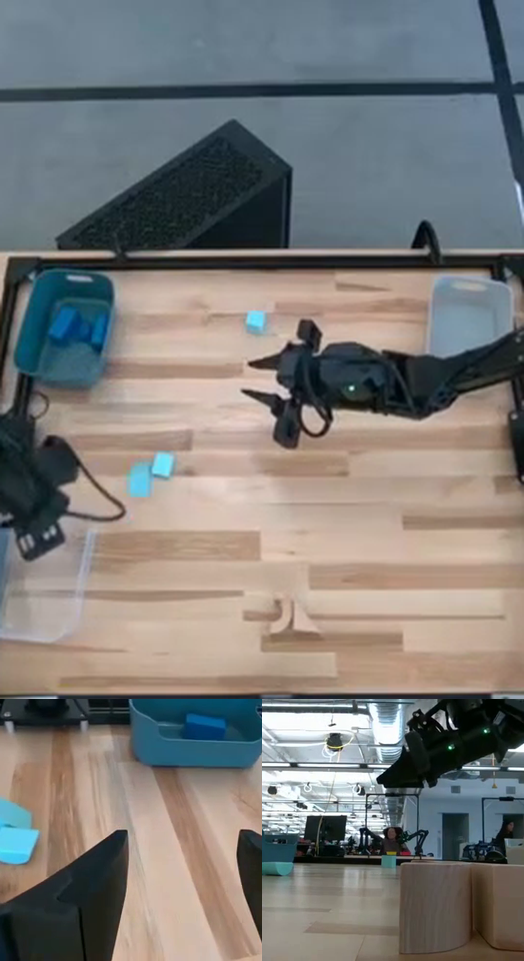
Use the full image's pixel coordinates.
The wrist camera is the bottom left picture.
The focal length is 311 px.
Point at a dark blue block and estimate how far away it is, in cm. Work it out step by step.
Position in the image: (205, 726)
Edges: (184, 725), (226, 730)
Span in the image = √((226 − 184)² + (730 − 725)²) = 42 px
Actual span ≈ 6.6 cm
Depth = focal length × actual span ÷ span in the image = 311 × 6.6 ÷ 42 = 48.9 cm
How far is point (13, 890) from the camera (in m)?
0.262
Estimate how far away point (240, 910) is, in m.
0.275
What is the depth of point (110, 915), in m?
0.080
